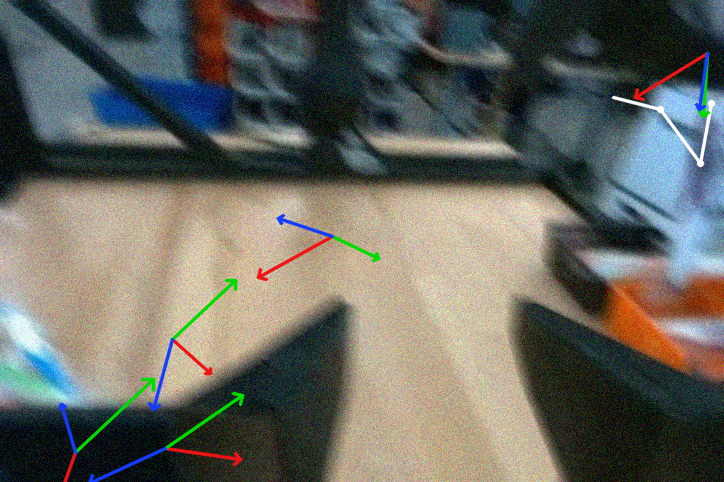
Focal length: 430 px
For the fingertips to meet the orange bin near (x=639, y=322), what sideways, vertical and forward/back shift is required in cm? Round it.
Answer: Head 21 centimeters to the right, 14 centimeters down and 23 centimeters forward.
